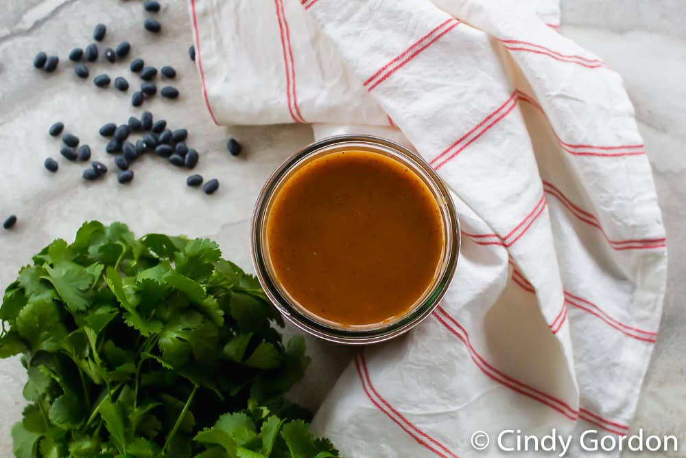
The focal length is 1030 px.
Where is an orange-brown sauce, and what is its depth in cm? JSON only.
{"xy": [354, 237], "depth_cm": 50.4}
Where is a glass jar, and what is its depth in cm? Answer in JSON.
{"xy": [300, 310], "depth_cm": 50.4}
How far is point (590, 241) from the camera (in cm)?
56.3
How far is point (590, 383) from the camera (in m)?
0.557
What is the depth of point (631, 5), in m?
0.591
